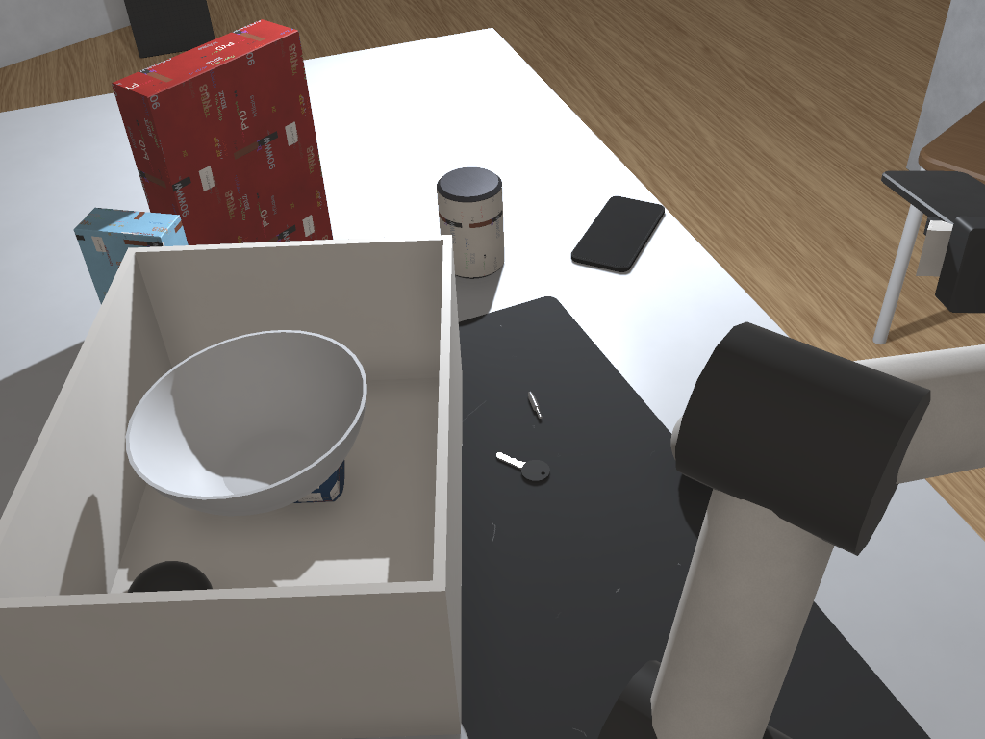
Operator: Compute the depth of the phone @ <939, 192> in camera coordinates. Report lengths in inches. Round it. Number only.
Robot: 30
Operator: If I'm looking through this camera, how far away is pixel <418, 499>? Report lengths in inches. Round it. Number only.
Robot: 35
Operator: Which is the far one, pixel <288, 277> or the can @ <472, 219>?
Robot: can @ <472, 219>
Operator: How far does the phone @ <939, 192> sit from the key @ <528, 468>? Report lengths in inches. Round it. Number only.
Robot: 16
Operator: Estimate the camera's range to pixel <869, 348>. Report lengths in inches. Round it. Number only.
Robot: 85
Operator: If I'm looking through this camera, how far away is the bowl @ <249, 422>? Report lengths in inches. Round it. Number only.
Robot: 34
Operator: Measure the straight-line distance from the can @ <472, 219> to pixel <869, 348>. Report lengths in inches. Round it. Number only.
Robot: 54
Operator: Say which is more distant from the camera: the key @ <528, 468> or pixel <951, 203>.
Robot: key @ <528, 468>
